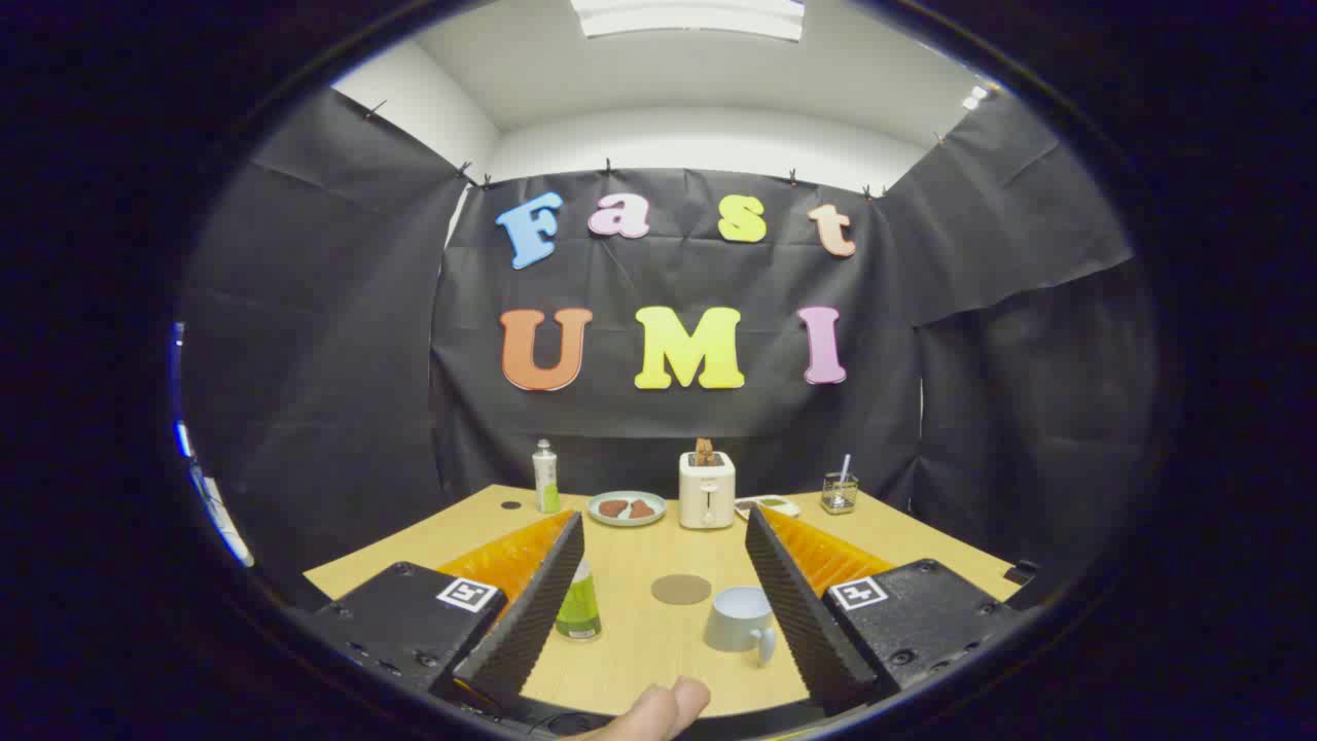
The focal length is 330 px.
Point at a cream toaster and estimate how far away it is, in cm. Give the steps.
Position in the image: (707, 489)
Edges: (679, 490), (734, 490)
Apparent span = 734 - 679 = 55 px
Real span ≈ 11.8 cm
Depth = focal length * real span / apparent span = 330 * 11.8 / 55 = 70.8 cm
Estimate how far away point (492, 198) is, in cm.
109.3
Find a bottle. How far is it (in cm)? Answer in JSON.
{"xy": [578, 607], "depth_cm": 25.0}
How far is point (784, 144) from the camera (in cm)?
119.6
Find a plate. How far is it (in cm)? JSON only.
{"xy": [627, 507], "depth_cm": 76.5}
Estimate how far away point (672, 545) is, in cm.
57.2
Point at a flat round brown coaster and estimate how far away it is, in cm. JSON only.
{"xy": [681, 589], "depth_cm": 40.3}
